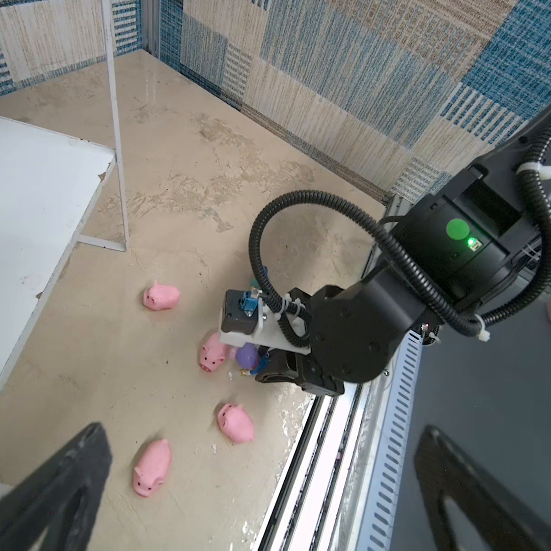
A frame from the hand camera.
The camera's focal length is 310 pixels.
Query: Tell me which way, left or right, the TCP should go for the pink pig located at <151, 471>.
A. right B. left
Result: B
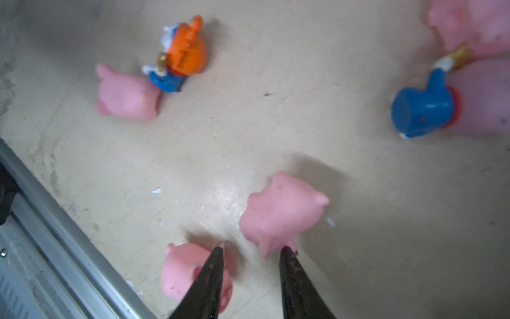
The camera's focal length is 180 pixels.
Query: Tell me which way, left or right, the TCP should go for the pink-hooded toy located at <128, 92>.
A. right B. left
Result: B
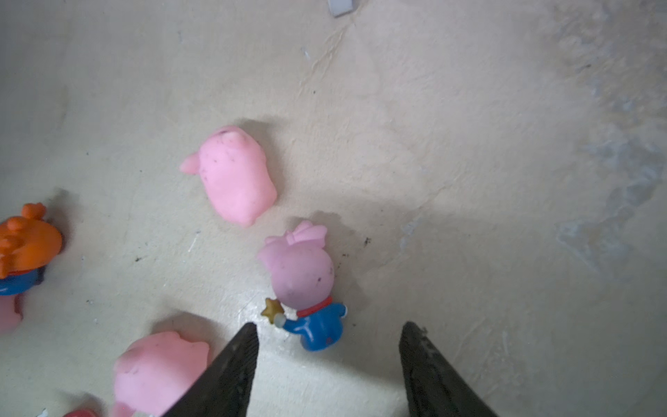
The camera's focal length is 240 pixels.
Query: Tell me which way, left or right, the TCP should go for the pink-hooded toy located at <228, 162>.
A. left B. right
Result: A
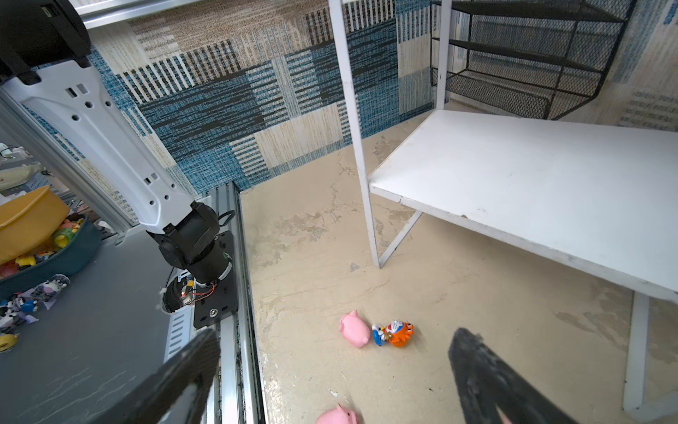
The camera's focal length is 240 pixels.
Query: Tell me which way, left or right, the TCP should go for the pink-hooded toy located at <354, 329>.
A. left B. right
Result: B
